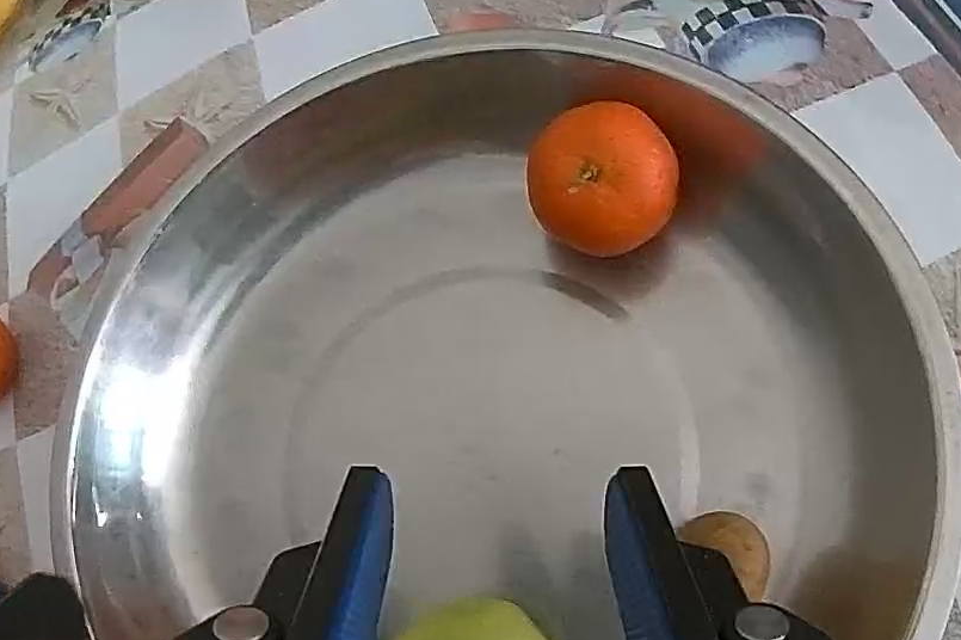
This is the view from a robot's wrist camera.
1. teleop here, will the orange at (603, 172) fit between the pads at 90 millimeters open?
yes
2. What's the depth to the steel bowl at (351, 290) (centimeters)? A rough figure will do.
roughly 22 centimeters
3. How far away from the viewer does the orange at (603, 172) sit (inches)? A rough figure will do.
roughly 7 inches
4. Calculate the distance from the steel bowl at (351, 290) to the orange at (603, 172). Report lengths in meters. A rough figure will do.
roughly 0.08 meters
